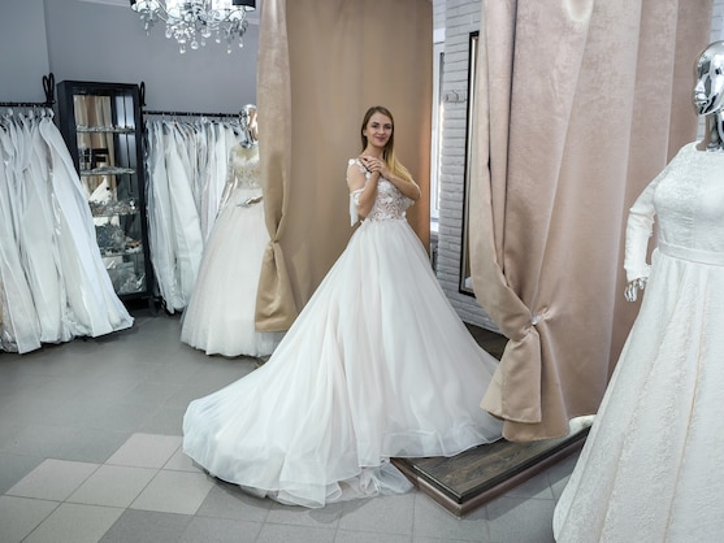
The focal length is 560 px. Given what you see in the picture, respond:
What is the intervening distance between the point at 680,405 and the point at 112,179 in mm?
4664

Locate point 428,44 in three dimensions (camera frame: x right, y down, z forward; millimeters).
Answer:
(460, -1573, 3888)

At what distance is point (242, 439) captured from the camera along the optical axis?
2.51 metres

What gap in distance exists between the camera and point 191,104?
5.74 metres

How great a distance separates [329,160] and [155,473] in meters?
2.10

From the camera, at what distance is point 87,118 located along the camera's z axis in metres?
4.66

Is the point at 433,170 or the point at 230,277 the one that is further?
the point at 433,170

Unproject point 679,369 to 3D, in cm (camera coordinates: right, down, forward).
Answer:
(95, 29, 167)

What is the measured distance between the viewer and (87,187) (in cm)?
483

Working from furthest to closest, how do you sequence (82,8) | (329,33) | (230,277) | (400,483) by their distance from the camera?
1. (82,8)
2. (230,277)
3. (329,33)
4. (400,483)

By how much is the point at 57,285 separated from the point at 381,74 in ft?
9.56

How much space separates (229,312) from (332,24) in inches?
81.5

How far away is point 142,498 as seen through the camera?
2498 millimetres

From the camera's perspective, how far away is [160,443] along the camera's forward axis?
2946mm

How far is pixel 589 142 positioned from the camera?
217cm

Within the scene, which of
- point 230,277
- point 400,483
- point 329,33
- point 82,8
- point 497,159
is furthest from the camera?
point 82,8

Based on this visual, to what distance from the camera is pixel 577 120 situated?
2.16m

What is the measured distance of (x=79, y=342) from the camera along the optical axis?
14.5ft

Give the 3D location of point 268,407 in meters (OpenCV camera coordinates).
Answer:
(-0.44, 0.63, 2.62)

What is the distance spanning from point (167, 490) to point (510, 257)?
6.03 feet

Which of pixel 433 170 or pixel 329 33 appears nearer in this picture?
pixel 329 33

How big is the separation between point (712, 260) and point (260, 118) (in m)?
2.43

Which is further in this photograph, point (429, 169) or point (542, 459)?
point (429, 169)
